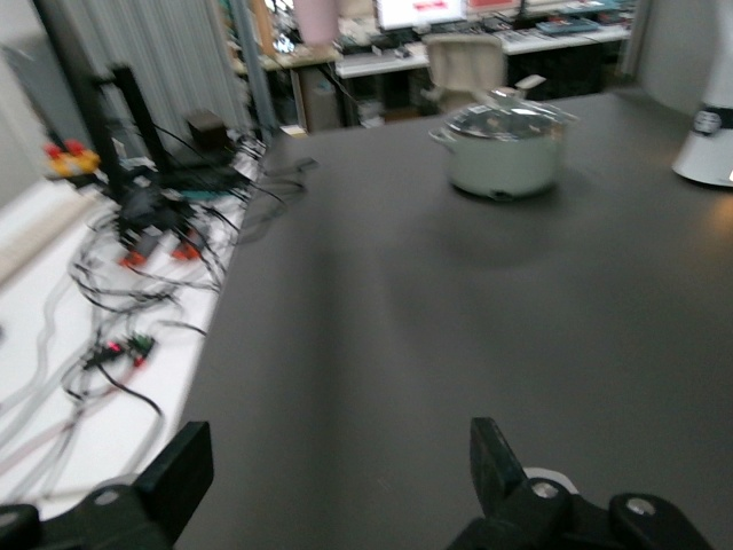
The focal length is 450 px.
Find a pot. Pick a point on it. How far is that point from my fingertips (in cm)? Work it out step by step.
Where the fingertips would meet: at (342, 447), depth ≈ 16.4 cm
Pot: at (505, 142), depth ≈ 84.0 cm
Forward = object depth - fingertip depth = 84.0 - 16.4 = 67.6 cm
Right of the fingertips ≈ 26.7 cm
Down from the fingertips ≈ -32.3 cm
Straight-line distance = √(forward² + right² + down²) = √(67.6² + 26.7² + (-32.3)²) = 79.5 cm
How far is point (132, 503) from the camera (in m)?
0.103
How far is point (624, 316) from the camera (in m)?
0.608
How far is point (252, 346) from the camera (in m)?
0.648
